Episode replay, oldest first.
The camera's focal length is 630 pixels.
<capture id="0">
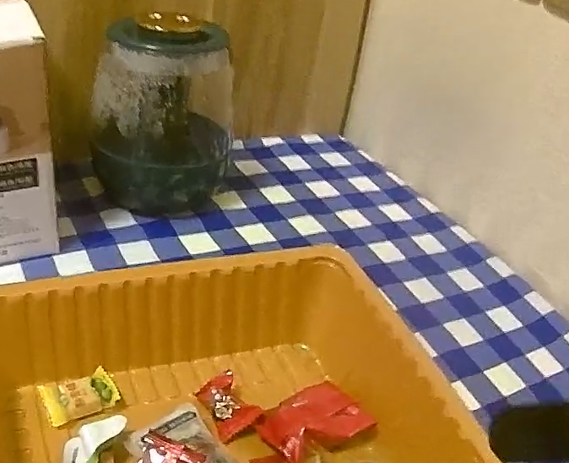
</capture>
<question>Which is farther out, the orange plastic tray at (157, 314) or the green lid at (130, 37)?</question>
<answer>the green lid</answer>
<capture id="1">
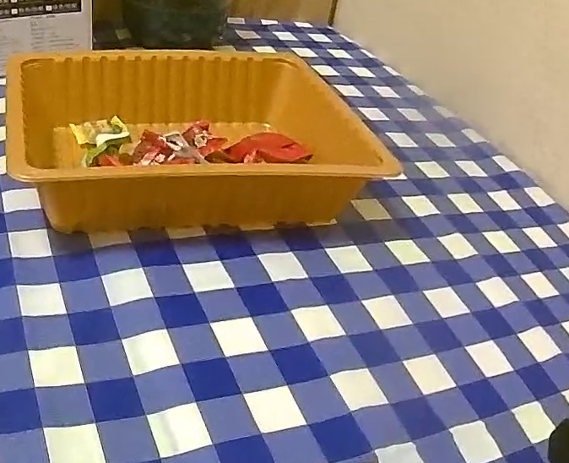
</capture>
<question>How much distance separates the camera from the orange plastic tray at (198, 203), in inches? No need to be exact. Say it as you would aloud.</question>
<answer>seventeen inches</answer>
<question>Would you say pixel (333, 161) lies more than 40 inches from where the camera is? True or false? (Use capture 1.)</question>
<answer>false</answer>
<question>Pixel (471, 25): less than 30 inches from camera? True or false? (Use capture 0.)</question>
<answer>true</answer>
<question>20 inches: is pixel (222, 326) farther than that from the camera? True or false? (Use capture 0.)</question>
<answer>false</answer>
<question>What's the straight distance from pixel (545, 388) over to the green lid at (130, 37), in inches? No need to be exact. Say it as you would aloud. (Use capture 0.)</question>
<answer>seventeen inches</answer>
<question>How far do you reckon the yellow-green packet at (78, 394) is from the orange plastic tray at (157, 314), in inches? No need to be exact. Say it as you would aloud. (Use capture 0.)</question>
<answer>three inches</answer>
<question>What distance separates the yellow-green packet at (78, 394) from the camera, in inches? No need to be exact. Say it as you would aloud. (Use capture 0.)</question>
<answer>fourteen inches</answer>
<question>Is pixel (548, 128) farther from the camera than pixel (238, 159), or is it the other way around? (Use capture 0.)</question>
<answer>pixel (238, 159)</answer>
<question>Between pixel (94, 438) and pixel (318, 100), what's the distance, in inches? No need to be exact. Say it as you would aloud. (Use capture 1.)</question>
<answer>fourteen inches</answer>
